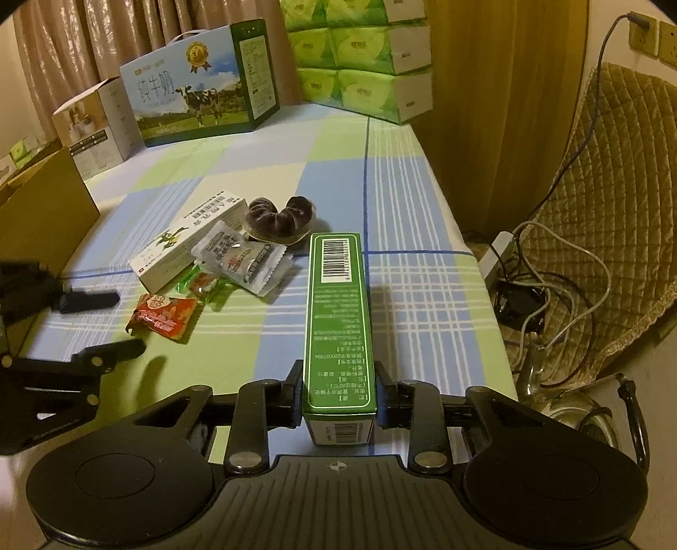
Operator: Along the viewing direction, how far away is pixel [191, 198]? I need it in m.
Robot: ~0.361 m
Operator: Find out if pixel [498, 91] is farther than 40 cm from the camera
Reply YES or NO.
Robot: YES
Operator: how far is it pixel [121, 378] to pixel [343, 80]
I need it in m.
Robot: ~0.529 m
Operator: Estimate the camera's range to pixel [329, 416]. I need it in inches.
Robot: ~4.3 in
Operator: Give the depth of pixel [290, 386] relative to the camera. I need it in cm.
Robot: ~10.7 cm
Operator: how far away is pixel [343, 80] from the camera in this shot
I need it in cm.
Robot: ~45.3 cm
